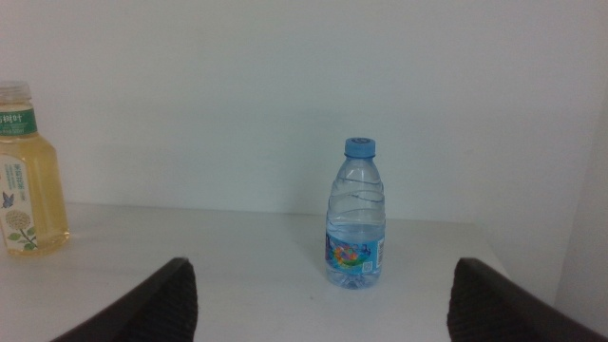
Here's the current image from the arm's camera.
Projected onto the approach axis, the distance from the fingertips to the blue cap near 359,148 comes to 31.9 cm.
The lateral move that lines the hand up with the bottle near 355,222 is 4.7 cm right.
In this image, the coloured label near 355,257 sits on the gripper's right.
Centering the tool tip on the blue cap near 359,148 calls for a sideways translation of 4.9 cm right.
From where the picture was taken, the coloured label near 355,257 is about 46.5 cm away.
